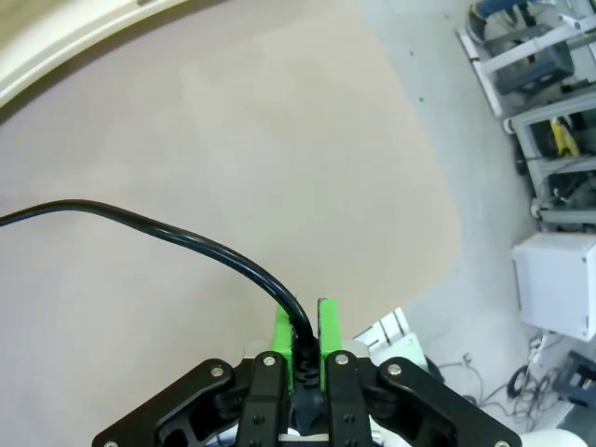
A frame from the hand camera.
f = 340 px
[request] How big is the depth gap between the surface at (569, 395) and the table @ (234, 120)?
a. 133.9 cm b. 193.4 cm
[reply] a
[request] distance camera the surface at (154, 350)
a. 31.5 cm b. 8.5 cm c. 4.4 cm d. 16.4 cm
[reply] a
[request] What's the camera depth reading for the surface at (438, 347)?
a. 68.3 cm b. 145.7 cm
[reply] b
[request] So is the surface at (388, 332) further from the camera than 70 cm, would you say?
a. Yes b. No
[reply] b
[request] I want to know how far the surface at (457, 109) is from the camera.
a. 276.9 cm b. 146.5 cm
[reply] b
[request] Checking: how far is the surface at (104, 317) from my camera right now?
a. 8.7 cm b. 30.1 cm c. 56.1 cm d. 16.2 cm
[reply] b
